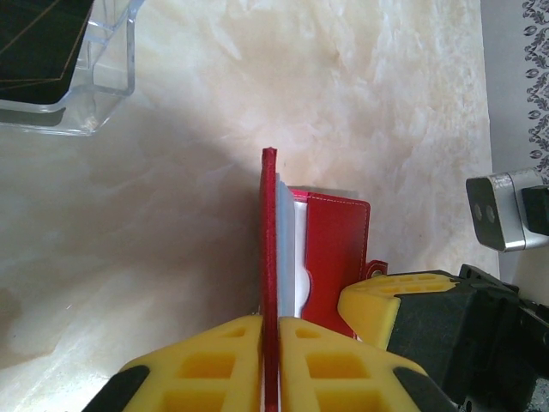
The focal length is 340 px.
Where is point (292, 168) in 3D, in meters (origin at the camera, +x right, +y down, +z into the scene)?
(0.012, -0.021, 0.180)

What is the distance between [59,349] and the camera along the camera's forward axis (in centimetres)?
10.3

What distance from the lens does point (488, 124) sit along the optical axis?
479mm

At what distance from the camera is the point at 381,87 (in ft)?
0.824

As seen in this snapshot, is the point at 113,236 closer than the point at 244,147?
Yes

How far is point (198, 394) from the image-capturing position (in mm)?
58

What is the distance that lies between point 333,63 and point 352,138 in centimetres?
4.9

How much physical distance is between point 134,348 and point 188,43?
119 millimetres

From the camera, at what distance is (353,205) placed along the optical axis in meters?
0.207

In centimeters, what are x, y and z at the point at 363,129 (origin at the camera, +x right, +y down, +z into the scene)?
(6.5, -5.5, 23.2)

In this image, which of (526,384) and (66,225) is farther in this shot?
(526,384)

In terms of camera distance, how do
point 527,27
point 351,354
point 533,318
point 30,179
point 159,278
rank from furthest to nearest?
point 527,27
point 533,318
point 159,278
point 30,179
point 351,354

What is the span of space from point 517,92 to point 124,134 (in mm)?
581

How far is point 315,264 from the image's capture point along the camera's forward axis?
0.611 feet

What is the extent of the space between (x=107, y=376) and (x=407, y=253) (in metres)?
0.240

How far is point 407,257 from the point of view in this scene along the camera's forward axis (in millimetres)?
282

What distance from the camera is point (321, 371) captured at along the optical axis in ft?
0.234
